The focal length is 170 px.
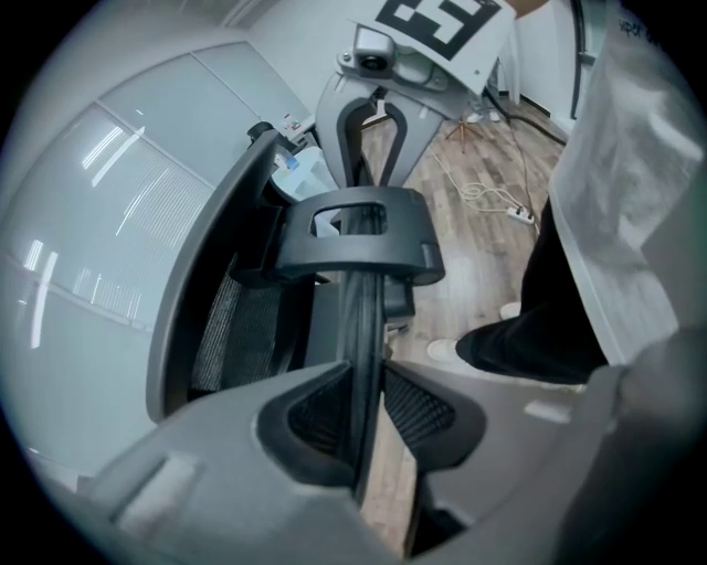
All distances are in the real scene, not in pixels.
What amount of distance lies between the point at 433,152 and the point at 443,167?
1.138ft

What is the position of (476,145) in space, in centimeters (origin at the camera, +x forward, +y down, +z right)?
(132.4, -155.7, 135.0)

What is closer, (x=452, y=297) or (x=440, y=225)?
(x=452, y=297)

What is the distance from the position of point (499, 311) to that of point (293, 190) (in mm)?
1465

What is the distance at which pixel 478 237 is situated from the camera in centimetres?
104.5

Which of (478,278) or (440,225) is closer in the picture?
(478,278)

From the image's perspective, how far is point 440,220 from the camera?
4.078 feet

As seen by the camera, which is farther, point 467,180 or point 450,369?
point 467,180

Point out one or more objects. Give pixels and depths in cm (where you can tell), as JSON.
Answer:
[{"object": "pale shoe", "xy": [447, 351], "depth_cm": 91.4}, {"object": "chair", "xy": [354, 233]}]

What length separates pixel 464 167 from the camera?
51.32 inches

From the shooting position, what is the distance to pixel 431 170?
1.48m

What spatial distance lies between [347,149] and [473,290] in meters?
1.14

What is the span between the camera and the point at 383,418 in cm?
92.5

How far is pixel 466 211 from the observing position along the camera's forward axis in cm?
115.3

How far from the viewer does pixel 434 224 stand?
1254mm

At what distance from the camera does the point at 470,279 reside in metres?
0.99

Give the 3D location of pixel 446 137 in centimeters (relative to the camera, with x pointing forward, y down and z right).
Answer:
(157.2, -184.8, 113.7)

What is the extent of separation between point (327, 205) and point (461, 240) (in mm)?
1291
